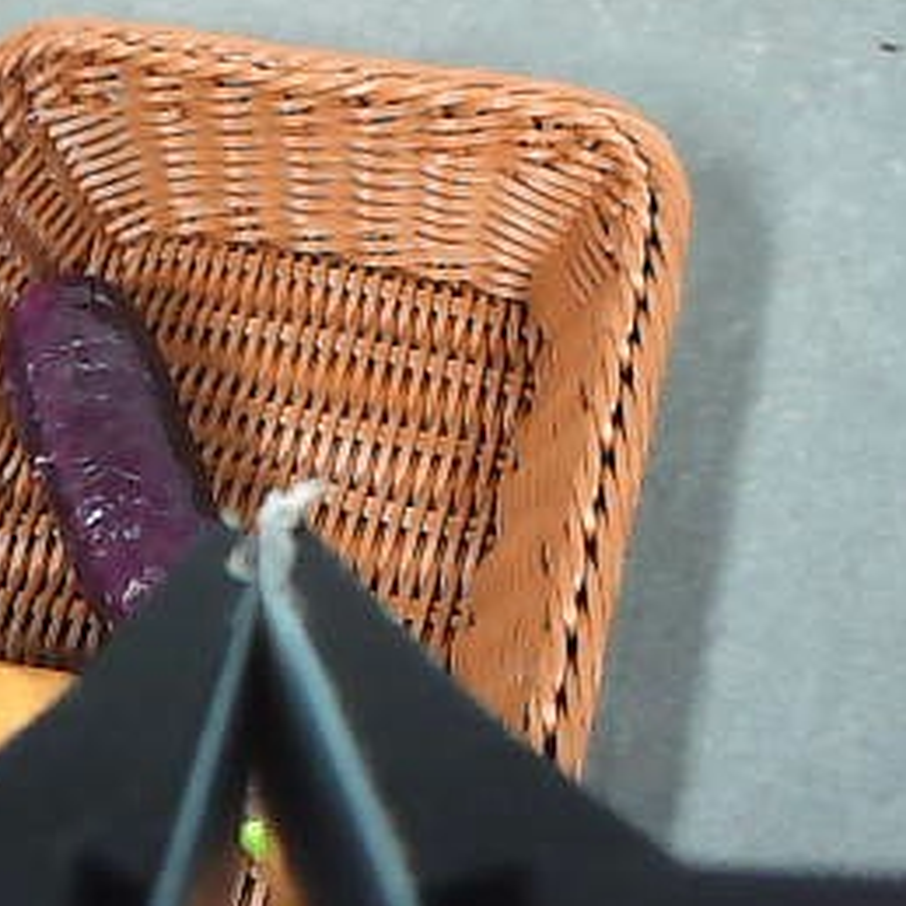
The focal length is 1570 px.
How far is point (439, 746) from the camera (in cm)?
9.1
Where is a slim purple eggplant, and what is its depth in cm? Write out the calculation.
Pixel: (103, 439)
Edge pixels: (32, 469), (179, 412)
Size in the image = sqrt((179 - 32)^2 + (469 - 412)^2) = 158 px
Real size ≈ 3.8 cm
Depth = focal length * real size / size in the image = 1570 * 3.8 / 158 = 37.8 cm
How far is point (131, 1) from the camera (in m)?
0.505
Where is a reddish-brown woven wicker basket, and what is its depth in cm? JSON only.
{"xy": [589, 334], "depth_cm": 37.0}
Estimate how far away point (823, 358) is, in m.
0.413
